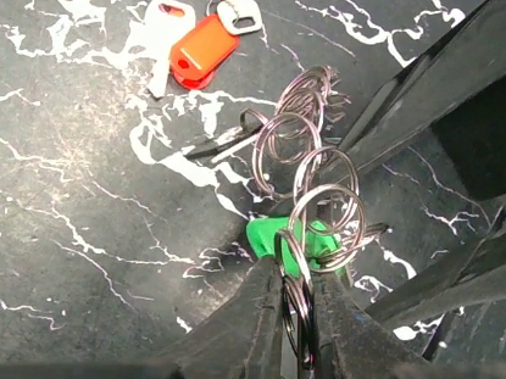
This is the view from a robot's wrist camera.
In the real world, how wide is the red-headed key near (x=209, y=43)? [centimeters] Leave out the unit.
2.1

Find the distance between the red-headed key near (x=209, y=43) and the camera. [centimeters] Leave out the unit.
27.9

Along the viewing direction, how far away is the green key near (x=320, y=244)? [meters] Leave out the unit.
0.140

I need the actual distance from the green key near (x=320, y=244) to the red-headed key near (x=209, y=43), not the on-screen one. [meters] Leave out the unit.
0.178

